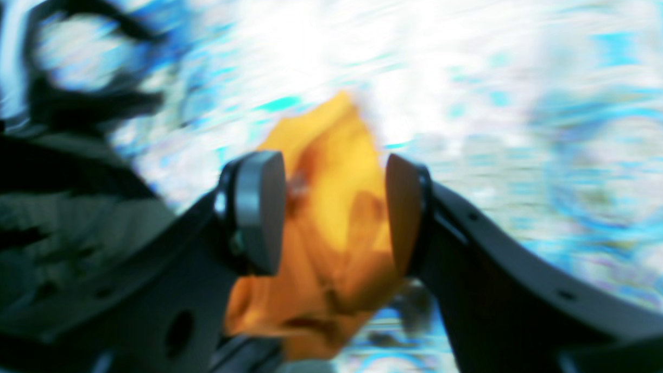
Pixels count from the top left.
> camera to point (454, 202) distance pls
Measured from the camera, point (454, 202) is 8.6 centimetres away.
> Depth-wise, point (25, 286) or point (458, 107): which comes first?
Depth-wise, of point (25, 286) and point (458, 107), the nearer is point (458, 107).
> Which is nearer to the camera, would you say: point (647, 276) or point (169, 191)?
Of the two, point (647, 276) and point (169, 191), the one nearest the camera is point (647, 276).
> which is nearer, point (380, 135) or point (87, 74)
Of point (380, 135) and point (87, 74), the camera is closer to point (380, 135).
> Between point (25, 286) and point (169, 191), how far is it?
As the crow flies, point (169, 191) to point (25, 286) is 122.7 centimetres.
